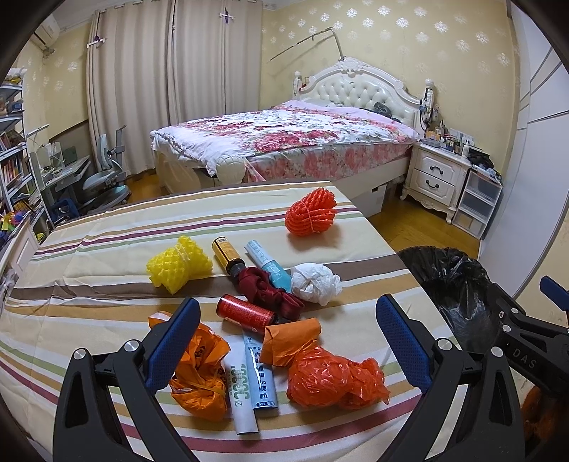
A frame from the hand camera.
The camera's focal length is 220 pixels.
The direct distance between the orange plastic bag at (x=334, y=377) and point (x=190, y=363) works out to 9.8 centimeters.
Of point (x=190, y=363) and point (x=308, y=164), the more remote from the camera is point (x=308, y=164).
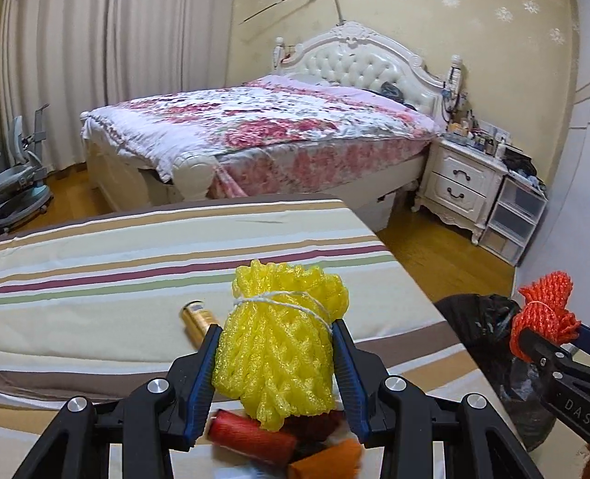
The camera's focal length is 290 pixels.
The direct distance between point (x=510, y=293) and the striped tabletop at (x=87, y=283) works out to 180.5 centimeters.
Of the striped tabletop at (x=87, y=283) and point (x=395, y=63), the more remote from the camera is point (x=395, y=63).
